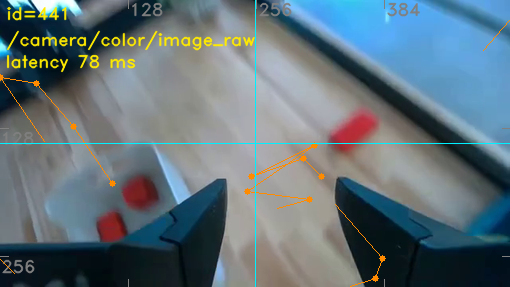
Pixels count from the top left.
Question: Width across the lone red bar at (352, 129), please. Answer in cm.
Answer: 3.5 centimeters

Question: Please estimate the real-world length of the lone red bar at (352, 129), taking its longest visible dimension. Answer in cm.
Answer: 6.8 centimeters

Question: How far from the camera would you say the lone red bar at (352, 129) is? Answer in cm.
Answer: 33.3 centimeters

